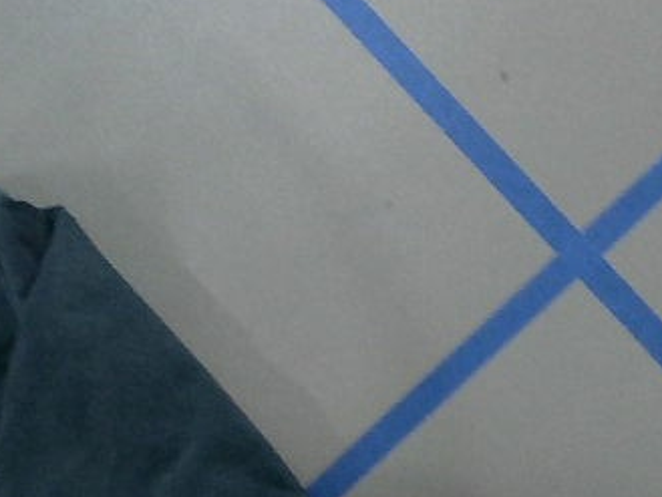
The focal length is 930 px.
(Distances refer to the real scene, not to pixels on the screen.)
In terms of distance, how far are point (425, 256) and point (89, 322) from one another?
0.11 meters

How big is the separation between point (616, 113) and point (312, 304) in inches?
4.50

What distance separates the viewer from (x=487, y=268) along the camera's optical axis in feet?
0.97

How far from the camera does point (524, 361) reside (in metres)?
0.30

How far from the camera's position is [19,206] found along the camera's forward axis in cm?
29.4

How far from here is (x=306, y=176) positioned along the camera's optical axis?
0.30m

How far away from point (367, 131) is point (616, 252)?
8.8 centimetres

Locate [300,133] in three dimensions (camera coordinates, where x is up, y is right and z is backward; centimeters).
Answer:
(3.7, -1.0, -30.0)

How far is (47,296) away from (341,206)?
96 millimetres

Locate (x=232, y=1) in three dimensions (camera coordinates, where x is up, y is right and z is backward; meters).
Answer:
(0.081, -0.032, -0.301)

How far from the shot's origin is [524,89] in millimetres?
297

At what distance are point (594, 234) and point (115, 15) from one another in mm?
170

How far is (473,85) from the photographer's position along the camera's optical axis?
0.976ft

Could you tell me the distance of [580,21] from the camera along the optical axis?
0.30 meters

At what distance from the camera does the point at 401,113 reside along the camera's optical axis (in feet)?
0.98

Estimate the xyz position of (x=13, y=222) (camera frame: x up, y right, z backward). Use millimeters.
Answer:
(8, -100, -292)

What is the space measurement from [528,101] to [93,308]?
0.497 ft

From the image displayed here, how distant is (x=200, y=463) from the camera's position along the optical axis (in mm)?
277
